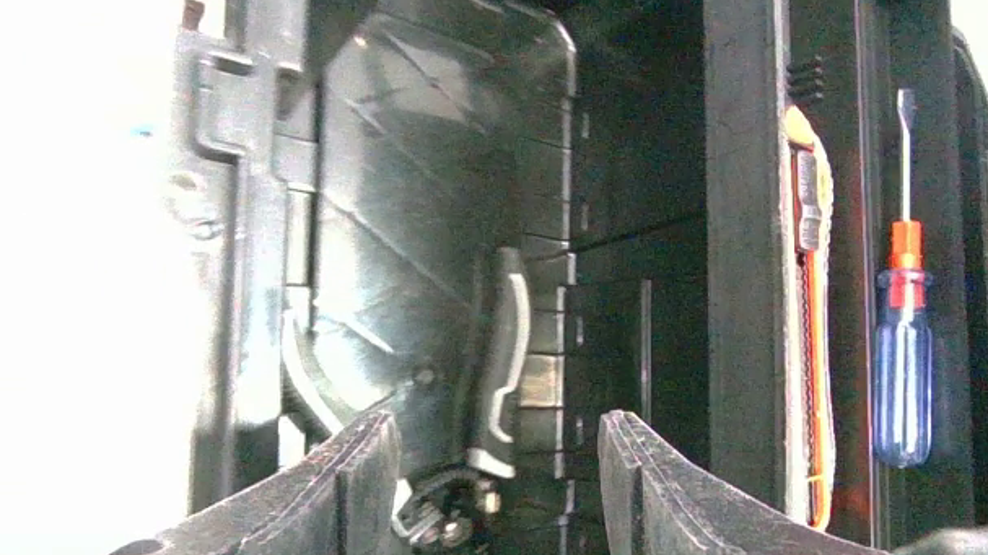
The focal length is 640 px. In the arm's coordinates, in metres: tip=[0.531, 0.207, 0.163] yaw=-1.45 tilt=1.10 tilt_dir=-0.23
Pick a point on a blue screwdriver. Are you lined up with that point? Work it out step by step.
Blue screwdriver: pixel (902, 419)
Spot straight below the gripper: (325, 424)
Error right in the picture ~ 0.199 m
Error up in the picture ~ 0.000 m
Picture right, in the arm's axes = (cos(yaw), sin(yaw)) = (cos(-1.45), sin(-1.45)) = (0.121, -0.993)
Picture up, in the arm's axes = (-sin(yaw), cos(yaw)) = (0.993, 0.121)
Move = error right * picture right + error up * picture up = 0.199 * (0.121, -0.993) + 0.000 * (0.993, 0.121) = (0.024, -0.198) m
New position = tip + move = (0.531, 0.207) + (0.024, -0.198) = (0.555, 0.009) m
Distance to move = sqrt(0.024**2 + (-0.198)**2) = 0.199 m
Lined up (within 0.02 m)? 0.199 >= 0.02, so no
